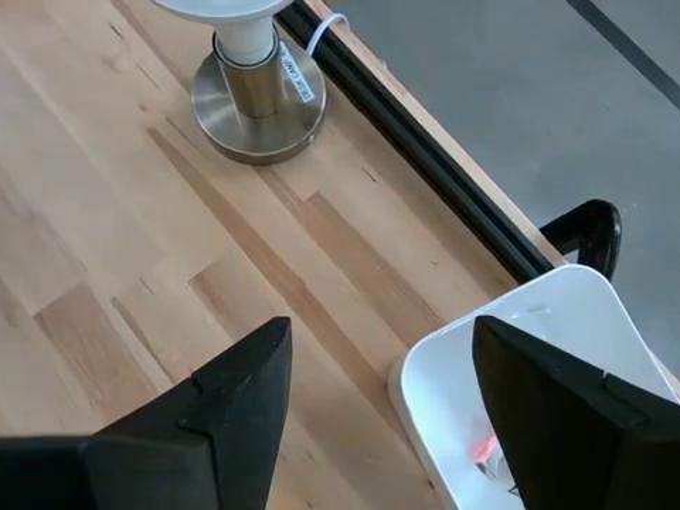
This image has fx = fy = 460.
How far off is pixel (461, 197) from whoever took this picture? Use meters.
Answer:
Approximately 0.339m.
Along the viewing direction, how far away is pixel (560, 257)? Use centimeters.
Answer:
Approximately 34.4cm.
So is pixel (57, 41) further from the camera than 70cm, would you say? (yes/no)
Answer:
No.
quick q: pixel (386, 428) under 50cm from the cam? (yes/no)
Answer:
Yes.
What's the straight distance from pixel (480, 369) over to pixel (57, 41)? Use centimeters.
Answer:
Approximately 40.2cm.
